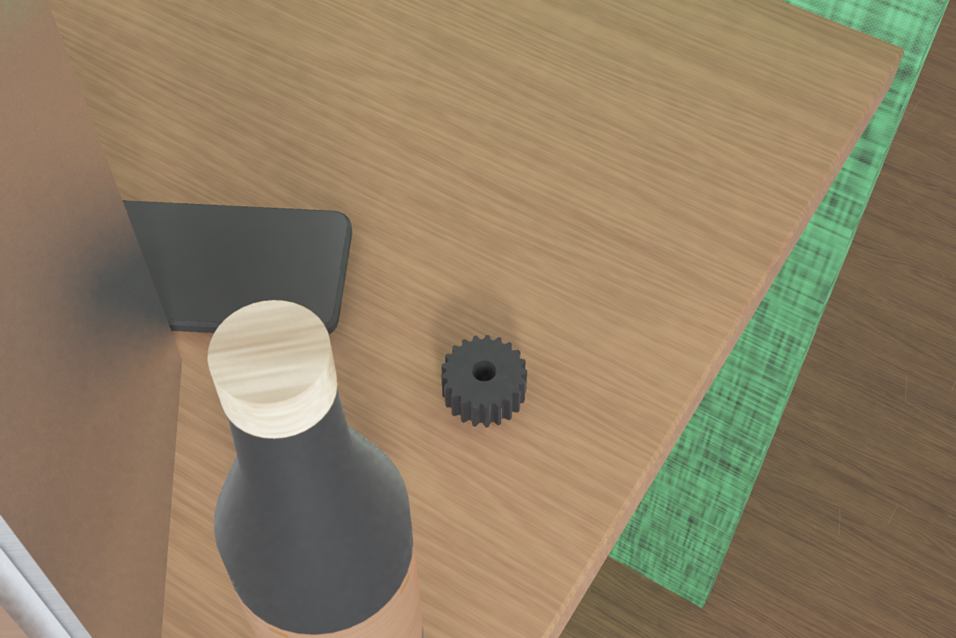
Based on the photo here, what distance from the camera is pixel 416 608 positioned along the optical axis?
1.418 ft

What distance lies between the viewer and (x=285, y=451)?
31.9 centimetres

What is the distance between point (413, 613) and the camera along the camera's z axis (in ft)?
1.403

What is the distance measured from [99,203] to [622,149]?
295 mm

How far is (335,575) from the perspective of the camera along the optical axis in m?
0.361

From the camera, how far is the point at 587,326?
587 millimetres

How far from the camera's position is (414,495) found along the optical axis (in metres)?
0.538

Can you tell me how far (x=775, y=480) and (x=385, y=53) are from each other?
93.1cm

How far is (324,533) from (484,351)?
8.61 inches

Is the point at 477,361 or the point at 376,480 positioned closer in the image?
the point at 376,480

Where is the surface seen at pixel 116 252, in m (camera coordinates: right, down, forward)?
(-0.135, -0.025, 0.467)

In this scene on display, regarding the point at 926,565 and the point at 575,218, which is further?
the point at 926,565

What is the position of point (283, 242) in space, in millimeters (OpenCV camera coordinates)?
(-94, -37, 605)

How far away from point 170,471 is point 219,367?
25.1 centimetres

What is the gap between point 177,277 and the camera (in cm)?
59.3

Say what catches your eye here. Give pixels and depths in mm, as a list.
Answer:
- bottle [306, 490]: 336 mm

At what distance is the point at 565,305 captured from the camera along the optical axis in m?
0.593

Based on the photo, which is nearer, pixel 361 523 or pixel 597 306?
pixel 361 523
